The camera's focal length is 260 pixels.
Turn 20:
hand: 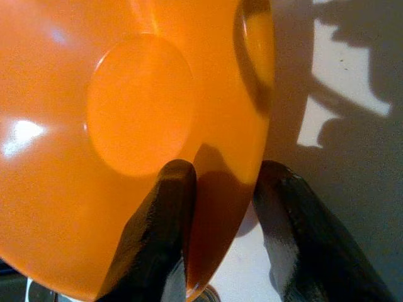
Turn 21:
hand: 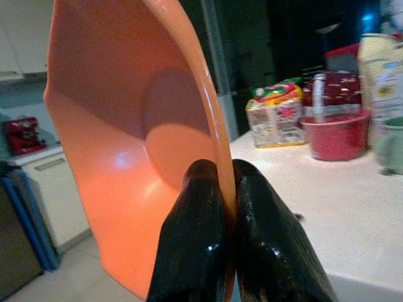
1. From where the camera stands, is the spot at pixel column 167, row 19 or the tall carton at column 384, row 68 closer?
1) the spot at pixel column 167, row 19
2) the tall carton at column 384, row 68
1)
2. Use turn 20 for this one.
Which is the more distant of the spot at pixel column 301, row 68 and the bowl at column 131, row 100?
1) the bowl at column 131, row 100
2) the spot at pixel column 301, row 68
1)
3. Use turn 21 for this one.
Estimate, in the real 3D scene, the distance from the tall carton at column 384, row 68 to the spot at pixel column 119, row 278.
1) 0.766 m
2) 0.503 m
2)
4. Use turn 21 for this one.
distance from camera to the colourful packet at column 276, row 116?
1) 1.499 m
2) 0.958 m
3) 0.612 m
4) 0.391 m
3)
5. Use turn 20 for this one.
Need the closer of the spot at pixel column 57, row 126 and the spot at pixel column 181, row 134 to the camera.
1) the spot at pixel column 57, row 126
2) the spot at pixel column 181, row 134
2)
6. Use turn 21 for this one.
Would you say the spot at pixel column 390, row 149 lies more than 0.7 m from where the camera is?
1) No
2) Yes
1)
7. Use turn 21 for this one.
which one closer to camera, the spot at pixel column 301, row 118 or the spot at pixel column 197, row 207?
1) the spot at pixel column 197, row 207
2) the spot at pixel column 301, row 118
1)
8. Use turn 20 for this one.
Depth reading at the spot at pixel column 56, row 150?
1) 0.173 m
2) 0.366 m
1)
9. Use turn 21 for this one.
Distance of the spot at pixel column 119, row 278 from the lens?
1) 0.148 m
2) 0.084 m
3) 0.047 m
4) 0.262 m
1)
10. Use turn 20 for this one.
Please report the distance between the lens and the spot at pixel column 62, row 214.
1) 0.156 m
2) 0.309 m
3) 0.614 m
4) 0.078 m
1)
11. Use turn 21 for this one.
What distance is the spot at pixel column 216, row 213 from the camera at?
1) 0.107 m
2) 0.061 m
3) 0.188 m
2)
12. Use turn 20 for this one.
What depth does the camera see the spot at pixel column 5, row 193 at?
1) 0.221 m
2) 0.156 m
2)
